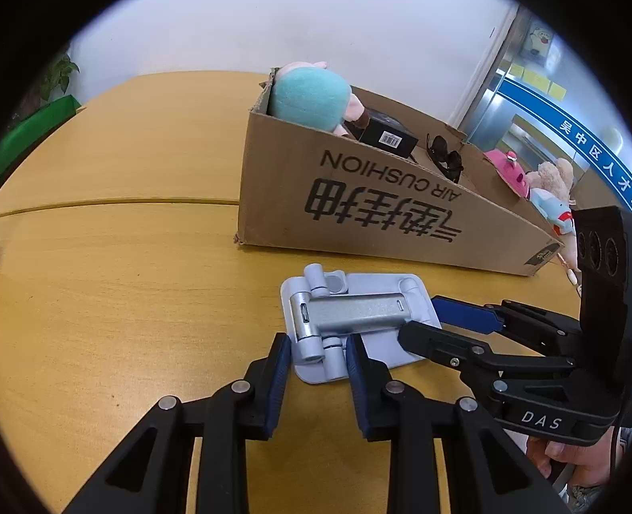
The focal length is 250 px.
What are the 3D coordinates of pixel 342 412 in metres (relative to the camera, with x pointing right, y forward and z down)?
(0.014, 0.109, 0.081)

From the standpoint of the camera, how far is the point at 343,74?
71.6cm

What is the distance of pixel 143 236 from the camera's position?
0.472 feet

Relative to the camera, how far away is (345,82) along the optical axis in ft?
0.776

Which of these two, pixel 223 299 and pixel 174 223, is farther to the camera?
pixel 174 223

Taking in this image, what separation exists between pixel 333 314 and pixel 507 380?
0.091 meters

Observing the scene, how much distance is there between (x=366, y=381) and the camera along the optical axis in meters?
0.079

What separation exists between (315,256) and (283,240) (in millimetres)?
29

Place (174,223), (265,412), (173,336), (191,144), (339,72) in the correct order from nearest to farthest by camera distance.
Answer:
(265,412) < (173,336) < (174,223) < (191,144) < (339,72)

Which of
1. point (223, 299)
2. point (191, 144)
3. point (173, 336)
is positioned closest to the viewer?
point (173, 336)

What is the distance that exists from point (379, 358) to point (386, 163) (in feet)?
0.339

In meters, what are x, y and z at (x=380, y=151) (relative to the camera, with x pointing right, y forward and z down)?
(0.032, 0.111, -0.053)

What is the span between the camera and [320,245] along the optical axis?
0.546 feet

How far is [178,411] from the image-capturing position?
0.194ft

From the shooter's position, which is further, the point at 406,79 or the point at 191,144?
the point at 406,79

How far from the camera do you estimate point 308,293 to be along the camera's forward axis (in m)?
0.125

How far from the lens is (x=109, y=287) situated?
4.43 inches

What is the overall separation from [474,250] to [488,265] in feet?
0.166

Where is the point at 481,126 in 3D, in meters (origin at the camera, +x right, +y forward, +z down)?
(0.760, 0.834, -0.625)

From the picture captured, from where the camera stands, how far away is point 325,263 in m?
0.173

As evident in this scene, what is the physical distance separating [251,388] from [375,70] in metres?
1.011

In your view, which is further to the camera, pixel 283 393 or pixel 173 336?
pixel 173 336

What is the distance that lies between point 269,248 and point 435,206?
0.378ft
